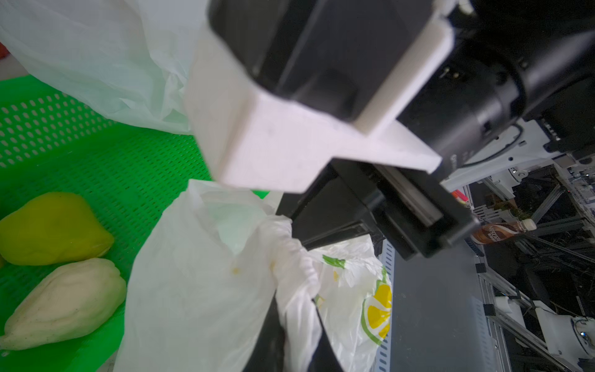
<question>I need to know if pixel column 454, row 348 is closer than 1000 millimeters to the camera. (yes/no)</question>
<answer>yes</answer>
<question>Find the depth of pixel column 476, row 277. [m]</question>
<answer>Around 0.684 meters.</answer>
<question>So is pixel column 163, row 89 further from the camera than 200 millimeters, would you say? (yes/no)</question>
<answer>yes</answer>
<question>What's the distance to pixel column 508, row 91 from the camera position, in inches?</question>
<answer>It's about 3.9 inches away.</answer>
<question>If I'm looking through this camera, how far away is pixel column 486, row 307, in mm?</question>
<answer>About 635 millimeters from the camera.</answer>
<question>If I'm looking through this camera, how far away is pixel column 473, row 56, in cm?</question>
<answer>Depth: 10.4 centimeters.</answer>
